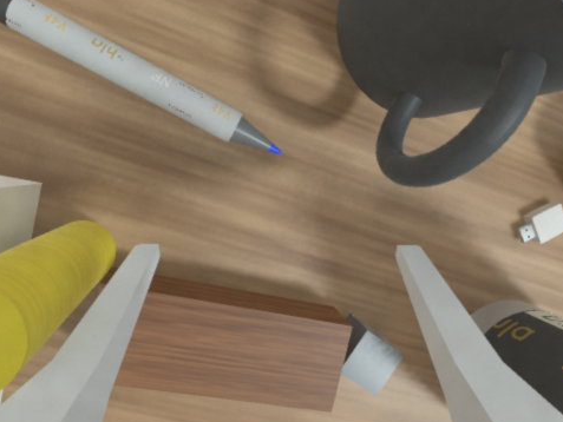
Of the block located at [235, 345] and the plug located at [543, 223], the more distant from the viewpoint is the plug.
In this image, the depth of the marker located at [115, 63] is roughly 6 inches.
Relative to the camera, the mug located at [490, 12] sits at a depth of 4 inches.
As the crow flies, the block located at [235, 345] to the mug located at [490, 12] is 5 inches.
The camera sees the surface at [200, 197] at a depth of 7 inches.
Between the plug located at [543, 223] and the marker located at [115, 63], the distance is 8 inches.
